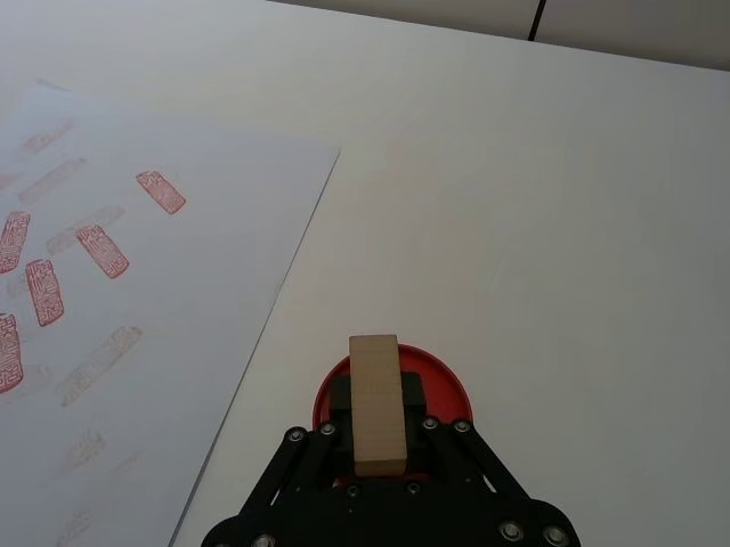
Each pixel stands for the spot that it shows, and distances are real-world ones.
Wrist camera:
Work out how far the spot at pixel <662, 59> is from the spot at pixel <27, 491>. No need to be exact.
Roughly 430 mm
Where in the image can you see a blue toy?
I can't answer that: there isn't a blue toy in the photo.
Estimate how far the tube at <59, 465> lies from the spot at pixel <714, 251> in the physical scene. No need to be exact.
I can't tell, because I don't see any tube.
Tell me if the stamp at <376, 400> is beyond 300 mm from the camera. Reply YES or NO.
NO
